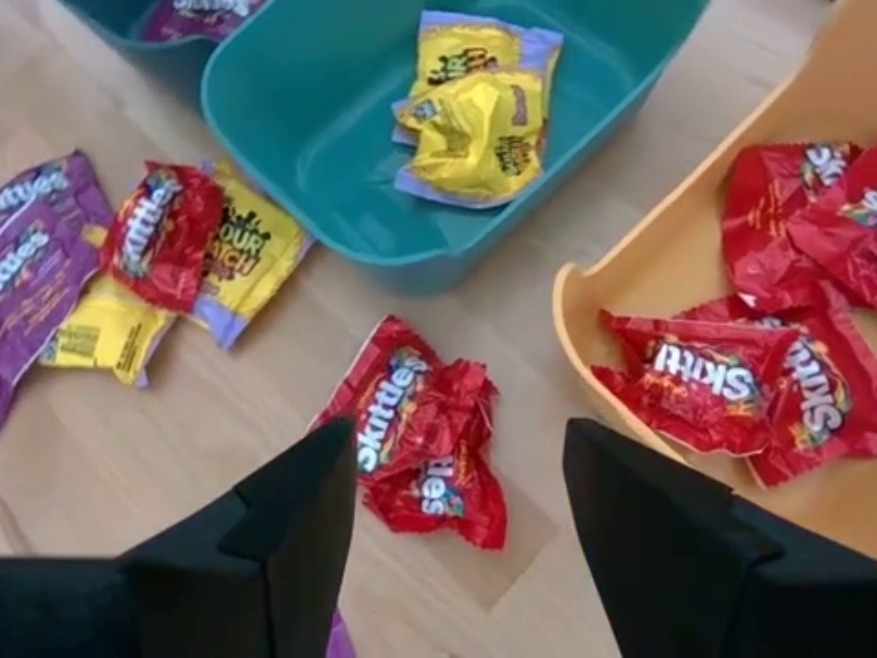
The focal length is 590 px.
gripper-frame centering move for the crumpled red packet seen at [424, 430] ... 0.002 m left, 0.072 m down.
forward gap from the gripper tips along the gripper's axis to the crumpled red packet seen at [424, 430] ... 0.127 m.
